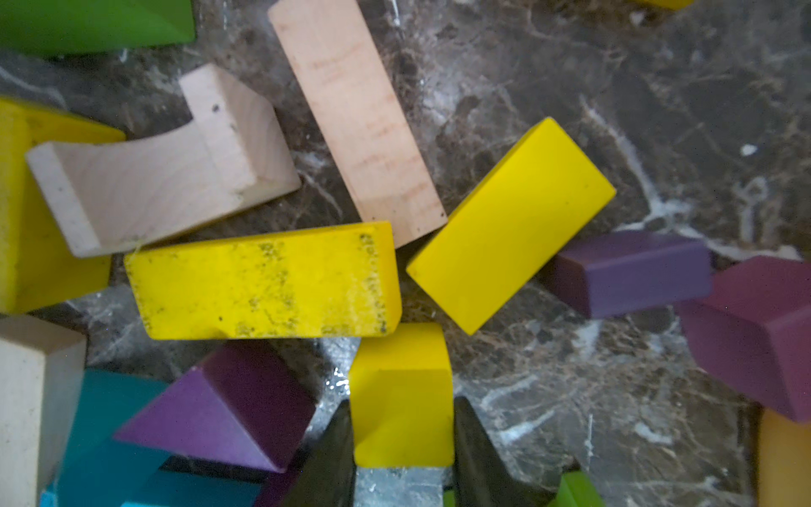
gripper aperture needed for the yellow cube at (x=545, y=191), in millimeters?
Approximately 31 millimeters
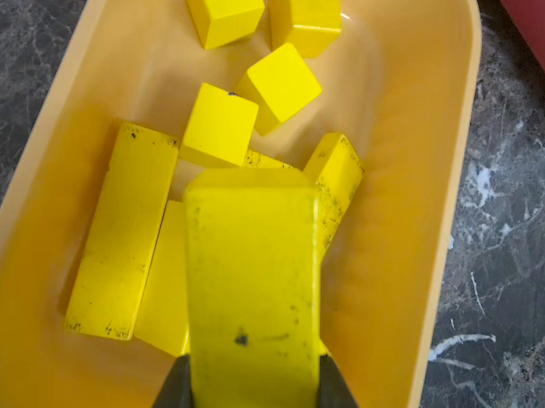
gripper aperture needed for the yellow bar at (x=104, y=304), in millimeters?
Approximately 29 millimeters
